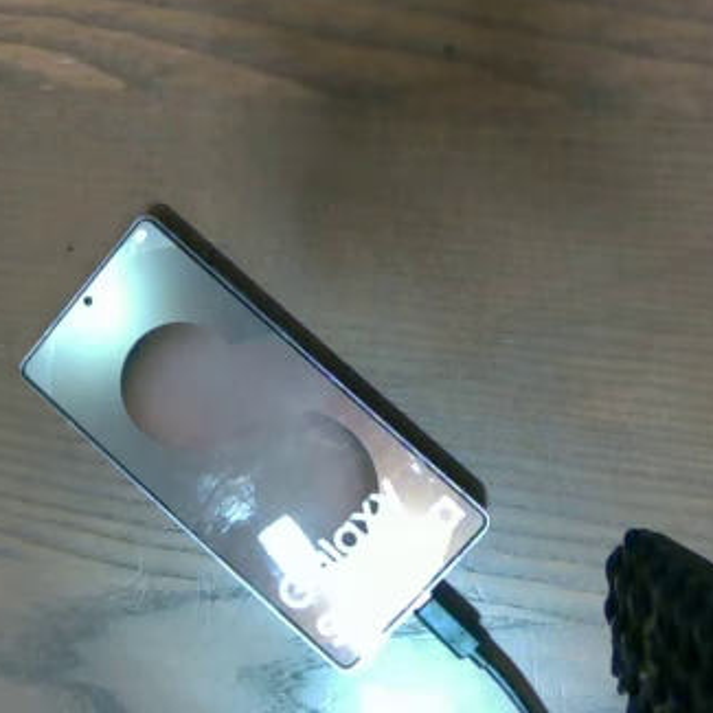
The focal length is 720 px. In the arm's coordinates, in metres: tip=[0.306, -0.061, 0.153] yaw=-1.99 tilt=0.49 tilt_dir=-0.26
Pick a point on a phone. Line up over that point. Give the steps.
Phone: at (295, 481)
Going straight down, the gripper lands at: (342, 428)
Error right in the image ≈ -0.017 m
Error up in the image ≈ -0.019 m
Image right, in the arm's axes = (cos(yaw), sin(yaw)) = (cos(-1.99), sin(-1.99)) = (-0.407, -0.913)
Image up, in the arm's axes = (-sin(yaw), cos(yaw)) = (0.913, -0.407)
Move = error right · image right + error up · image up = -0.017 · (-0.407, -0.913) + (-0.019) · (0.913, -0.407) = (-0.010, 0.023) m
New position = tip + move = (0.306, -0.061) + (-0.010, 0.023) = (0.296, -0.038) m
Length of the move = √((-0.010)² + 0.023²) = 0.025 m
Already lined up (within 0.02 m)? 0.025 ≥ 0.02, so no
